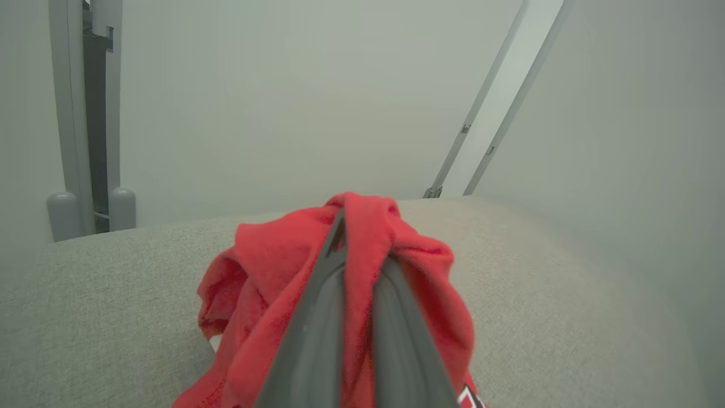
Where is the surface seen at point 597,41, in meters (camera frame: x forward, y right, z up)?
(0.722, 0.655, 0.444)

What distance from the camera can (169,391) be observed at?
0.152m

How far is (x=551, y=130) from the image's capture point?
2.733 feet

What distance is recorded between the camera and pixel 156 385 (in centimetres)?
15.3

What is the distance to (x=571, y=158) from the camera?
31.16 inches

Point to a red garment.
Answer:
[255,294]

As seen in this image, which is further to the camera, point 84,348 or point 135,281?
point 135,281

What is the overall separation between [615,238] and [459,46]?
2.219ft

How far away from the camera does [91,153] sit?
41.9 centimetres

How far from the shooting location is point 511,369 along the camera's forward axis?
0.741 ft

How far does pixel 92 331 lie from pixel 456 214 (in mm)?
478

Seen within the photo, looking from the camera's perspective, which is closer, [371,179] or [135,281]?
[135,281]

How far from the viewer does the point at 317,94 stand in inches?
23.94

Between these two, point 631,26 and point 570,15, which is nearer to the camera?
point 631,26

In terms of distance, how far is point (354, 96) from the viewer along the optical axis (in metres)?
0.671

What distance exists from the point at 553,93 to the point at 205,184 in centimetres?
98.9

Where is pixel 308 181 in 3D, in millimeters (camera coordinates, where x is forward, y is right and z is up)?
(730, -134, 56)

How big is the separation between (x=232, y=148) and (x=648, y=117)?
980 mm
